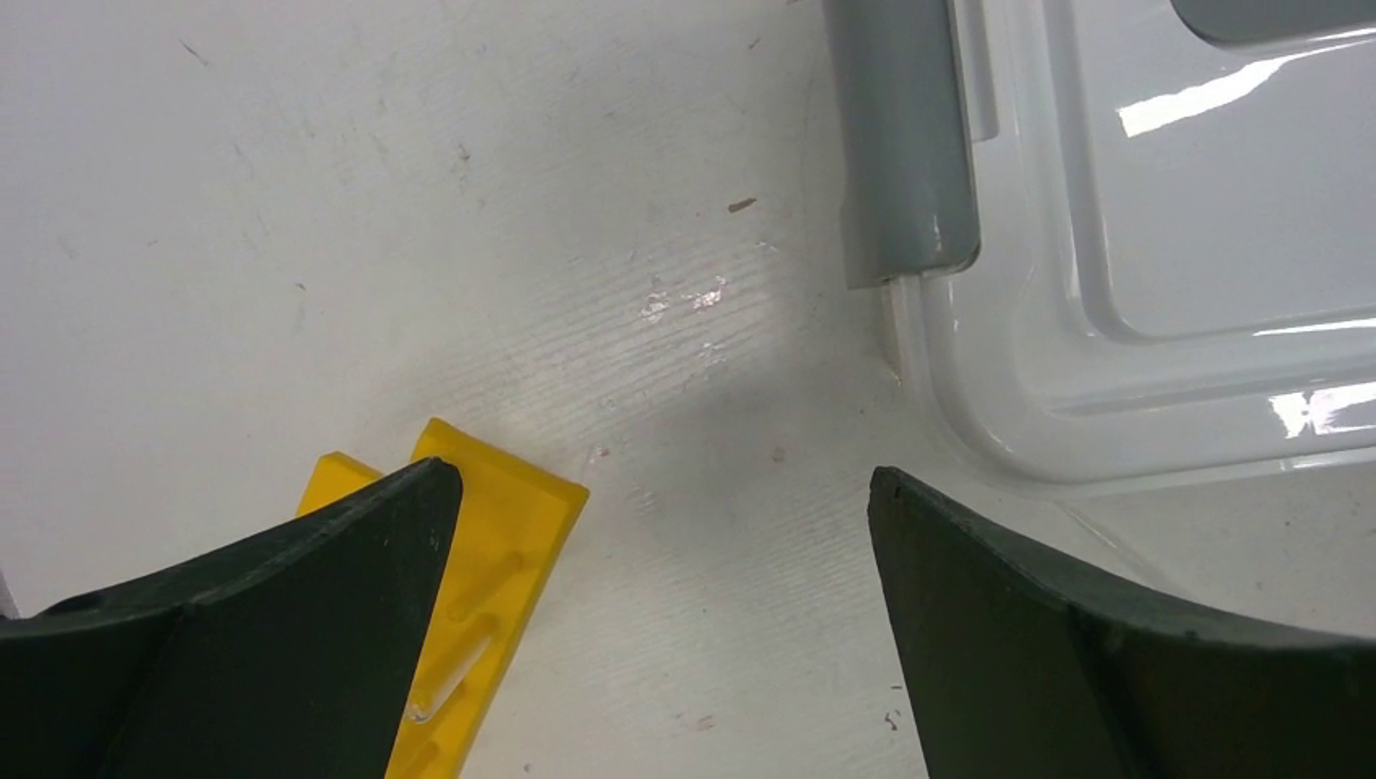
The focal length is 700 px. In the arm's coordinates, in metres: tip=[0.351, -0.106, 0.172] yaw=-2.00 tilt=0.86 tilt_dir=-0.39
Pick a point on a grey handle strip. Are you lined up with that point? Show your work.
Grey handle strip: at (909, 218)
Going straight down, the gripper lands at: (694, 427)
Gap right in the picture ≈ 0.053 m
Gap up in the picture ≈ 0.056 m
Picture right, in the arm's axes = (cos(yaw), sin(yaw)) = (cos(-2.00), sin(-2.00)) = (-0.416, -0.909)
Picture up, in the arm's axes = (-sin(yaw), cos(yaw)) = (0.909, -0.416)
Move = gap right × picture right + gap up × picture up = 0.053 × (-0.416, -0.909) + 0.056 × (0.909, -0.416) = (0.029, -0.071) m
Target = tip + move = (0.351, -0.106) + (0.029, -0.071) = (0.380, -0.177) m
Distance to move = √(0.029² + (-0.071)²) = 0.077 m
Lined up (within 0.02 m)? 0.077 ≥ 0.02, so no
